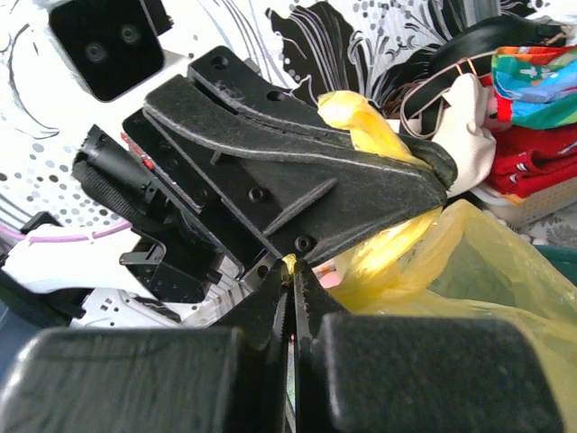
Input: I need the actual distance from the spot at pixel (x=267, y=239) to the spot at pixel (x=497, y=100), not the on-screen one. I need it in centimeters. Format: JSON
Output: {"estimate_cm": 59.6}
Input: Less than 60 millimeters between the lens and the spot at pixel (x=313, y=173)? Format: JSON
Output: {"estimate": false}
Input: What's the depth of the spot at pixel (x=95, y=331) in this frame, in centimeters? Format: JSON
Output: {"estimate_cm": 3.5}
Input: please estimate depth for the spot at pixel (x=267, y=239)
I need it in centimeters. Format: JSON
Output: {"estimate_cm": 13.9}
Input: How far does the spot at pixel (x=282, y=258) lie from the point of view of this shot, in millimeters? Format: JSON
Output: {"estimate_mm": 137}
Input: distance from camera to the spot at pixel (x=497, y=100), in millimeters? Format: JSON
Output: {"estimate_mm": 573}
